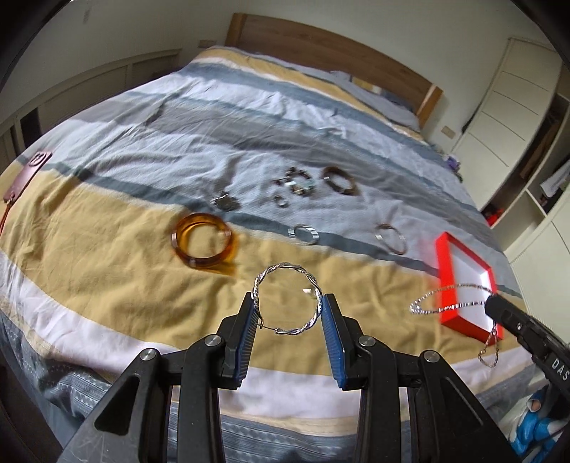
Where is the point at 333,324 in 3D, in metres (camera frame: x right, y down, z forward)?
(0.019, 0.037, 0.092)

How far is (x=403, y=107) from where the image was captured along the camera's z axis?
4.343 ft

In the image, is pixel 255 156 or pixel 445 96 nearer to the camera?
pixel 255 156

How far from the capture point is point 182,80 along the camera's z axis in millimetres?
649

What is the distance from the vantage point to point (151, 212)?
0.246 m

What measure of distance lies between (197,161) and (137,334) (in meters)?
0.285

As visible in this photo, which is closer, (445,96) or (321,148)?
(321,148)

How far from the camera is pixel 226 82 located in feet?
2.465

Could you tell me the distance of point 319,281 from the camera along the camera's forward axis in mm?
265

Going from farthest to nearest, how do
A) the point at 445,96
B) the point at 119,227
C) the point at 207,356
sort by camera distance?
1. the point at 445,96
2. the point at 119,227
3. the point at 207,356

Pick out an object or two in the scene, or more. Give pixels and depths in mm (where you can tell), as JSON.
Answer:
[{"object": "thin copper bangle", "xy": [392, 237]}, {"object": "amber bangle", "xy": [203, 242]}, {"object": "red box", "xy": [443, 281], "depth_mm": 326}, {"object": "chain", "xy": [427, 302]}, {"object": "twisted silver bangle", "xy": [274, 269]}, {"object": "silver band", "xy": [304, 233]}]

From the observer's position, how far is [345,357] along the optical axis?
7.1 cm

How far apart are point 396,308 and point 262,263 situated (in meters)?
0.194

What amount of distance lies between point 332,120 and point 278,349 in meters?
0.805

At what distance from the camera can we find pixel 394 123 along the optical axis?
49.66 inches

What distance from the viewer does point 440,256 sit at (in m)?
0.367

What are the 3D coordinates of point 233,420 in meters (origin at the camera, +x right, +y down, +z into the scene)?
(-0.048, 0.151, 0.138)

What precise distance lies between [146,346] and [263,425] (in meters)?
0.129
